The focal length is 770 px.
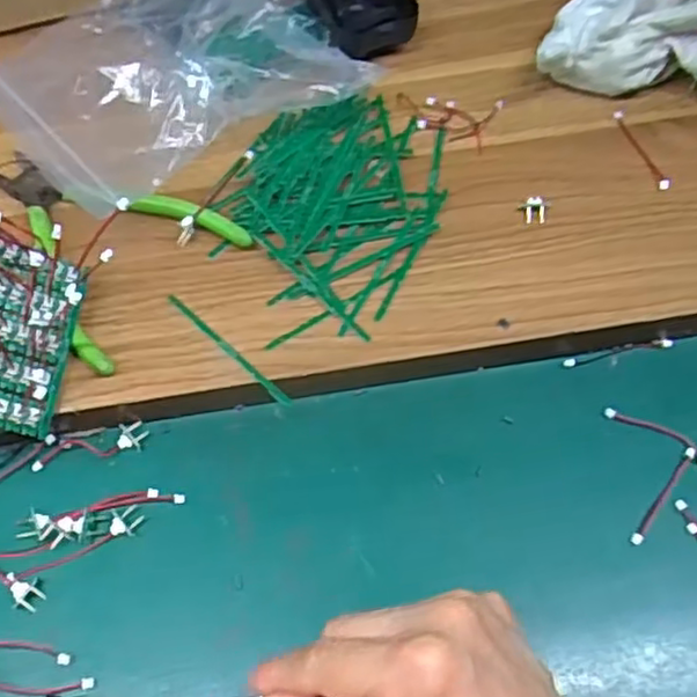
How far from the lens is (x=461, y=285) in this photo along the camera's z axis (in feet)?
1.306

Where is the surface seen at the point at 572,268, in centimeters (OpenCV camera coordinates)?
(11.5, -4.1, 40.5)

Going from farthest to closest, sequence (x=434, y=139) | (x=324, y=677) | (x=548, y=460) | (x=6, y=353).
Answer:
(x=434, y=139), (x=548, y=460), (x=6, y=353), (x=324, y=677)

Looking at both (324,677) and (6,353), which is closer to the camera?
(324,677)

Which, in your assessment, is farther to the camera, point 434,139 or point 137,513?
point 434,139

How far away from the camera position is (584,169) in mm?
438

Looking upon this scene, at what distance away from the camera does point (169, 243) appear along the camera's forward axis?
0.411 meters

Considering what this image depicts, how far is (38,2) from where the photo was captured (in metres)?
0.475

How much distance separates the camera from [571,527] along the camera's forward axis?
36.8 cm

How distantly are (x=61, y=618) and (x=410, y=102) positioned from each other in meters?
0.333

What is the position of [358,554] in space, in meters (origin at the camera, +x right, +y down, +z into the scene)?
(0.005, 0.096, 0.359)

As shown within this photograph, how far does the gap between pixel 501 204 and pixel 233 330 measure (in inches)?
6.30

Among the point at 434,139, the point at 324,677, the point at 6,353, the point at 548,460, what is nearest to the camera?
the point at 324,677

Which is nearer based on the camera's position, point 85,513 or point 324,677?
point 324,677

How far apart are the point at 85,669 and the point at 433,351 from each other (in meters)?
0.217

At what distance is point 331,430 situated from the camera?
388 millimetres

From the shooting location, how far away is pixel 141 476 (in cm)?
37.4

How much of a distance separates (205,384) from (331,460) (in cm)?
7.2

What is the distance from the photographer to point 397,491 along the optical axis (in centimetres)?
37.4

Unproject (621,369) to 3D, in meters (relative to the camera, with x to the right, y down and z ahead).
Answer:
(0.141, 0.011, 0.405)

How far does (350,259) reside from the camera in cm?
40.3

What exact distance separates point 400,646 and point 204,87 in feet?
0.948
